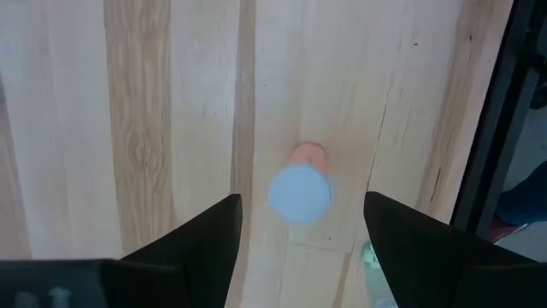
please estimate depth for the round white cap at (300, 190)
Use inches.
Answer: 5
